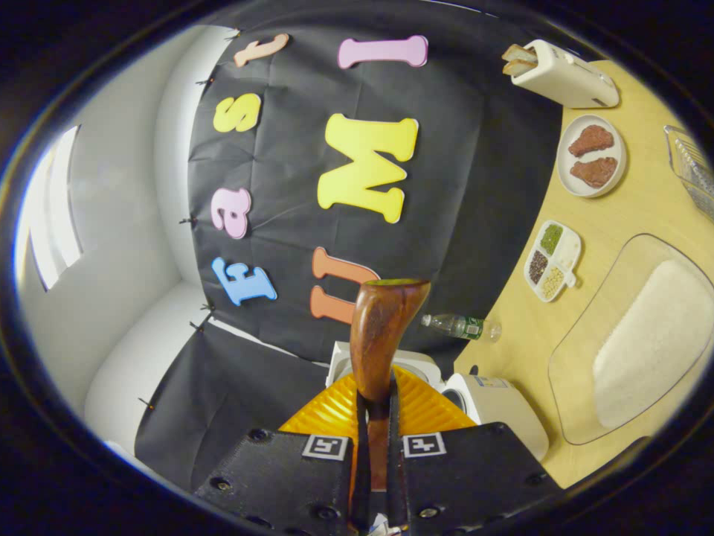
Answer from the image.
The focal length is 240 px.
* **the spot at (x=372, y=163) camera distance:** 63 centimetres
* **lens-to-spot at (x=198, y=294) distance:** 192 centimetres
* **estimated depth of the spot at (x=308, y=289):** 91 centimetres
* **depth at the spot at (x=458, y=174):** 56 centimetres
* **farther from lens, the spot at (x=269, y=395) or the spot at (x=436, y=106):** The spot at (x=269, y=395)
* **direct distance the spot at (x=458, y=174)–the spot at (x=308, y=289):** 68 centimetres
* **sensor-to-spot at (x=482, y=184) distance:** 55 centimetres
